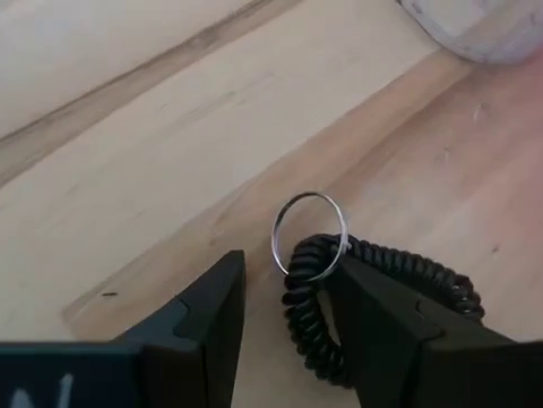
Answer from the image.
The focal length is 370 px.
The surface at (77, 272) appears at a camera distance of 9 centimeters.
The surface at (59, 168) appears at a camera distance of 9 centimeters.
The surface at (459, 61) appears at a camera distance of 10 centimeters.
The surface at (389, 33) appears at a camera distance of 10 centimeters.
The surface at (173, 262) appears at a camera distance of 9 centimeters.
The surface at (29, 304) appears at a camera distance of 9 centimeters.
